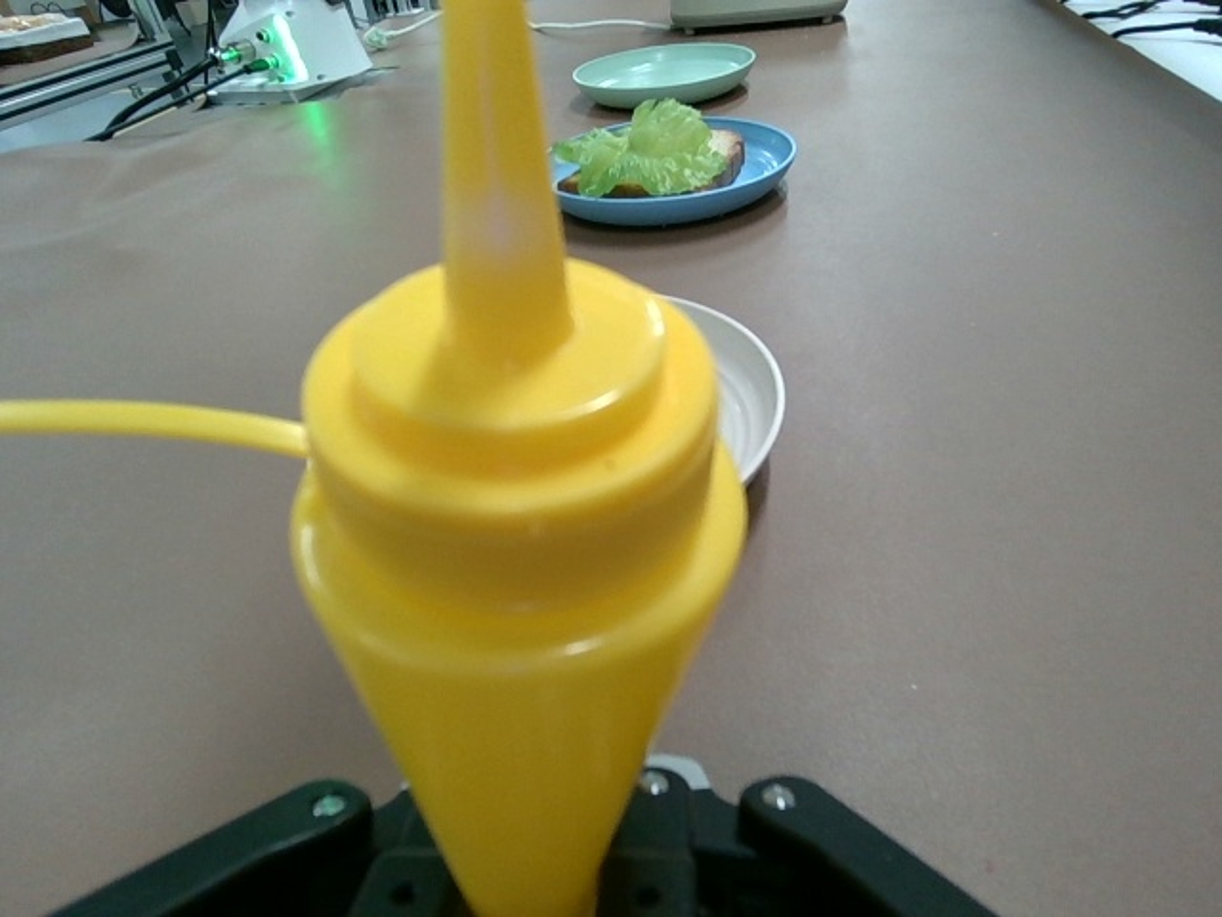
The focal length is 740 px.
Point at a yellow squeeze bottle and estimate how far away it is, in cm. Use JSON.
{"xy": [520, 514], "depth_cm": 5.9}
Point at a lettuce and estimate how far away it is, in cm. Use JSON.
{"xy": [663, 153], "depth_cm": 53.4}
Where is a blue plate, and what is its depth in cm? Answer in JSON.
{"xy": [770, 148], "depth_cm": 56.7}
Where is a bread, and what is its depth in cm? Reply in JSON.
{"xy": [728, 142], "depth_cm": 56.5}
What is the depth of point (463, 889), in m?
0.090
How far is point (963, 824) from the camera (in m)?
0.185
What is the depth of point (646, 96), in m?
0.724
